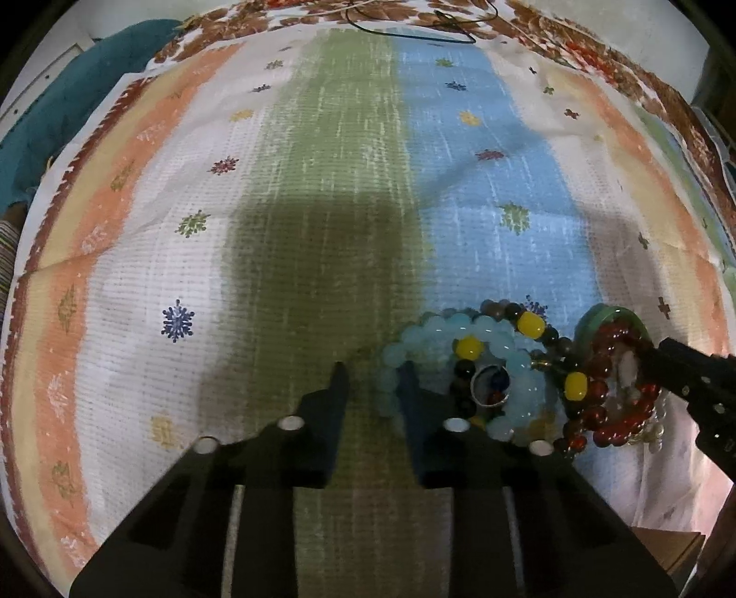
1. Could you estimate how far point (x=314, y=227) is from the camera?
A. 14.3 centimetres
B. 26.6 centimetres
C. 49.4 centimetres
A
2. Give the depth of point (x=206, y=240) relative to the camera.
A. 44.8 centimetres
B. 13.8 centimetres
C. 24.8 centimetres
D. 80.8 centimetres
B
3. From the camera, how far is point (x=563, y=245)?
A. 3.0 centimetres
B. 6.6 centimetres
C. 14.2 centimetres
C
4. in the picture how much farther away point (x=447, y=381) is than point (x=465, y=429)
A. 2.2 centimetres
B. 4.3 centimetres
B
5. Taking depth into account, what's the distance between point (x=206, y=240) and point (x=314, y=227)?
A. 6.4 centimetres
B. 13.1 centimetres
C. 18.7 centimetres
D. 9.1 centimetres
A
6. what is distance between point (x=533, y=428) and point (x=465, y=429)
A. 6.5 centimetres
B. 11.1 centimetres
A
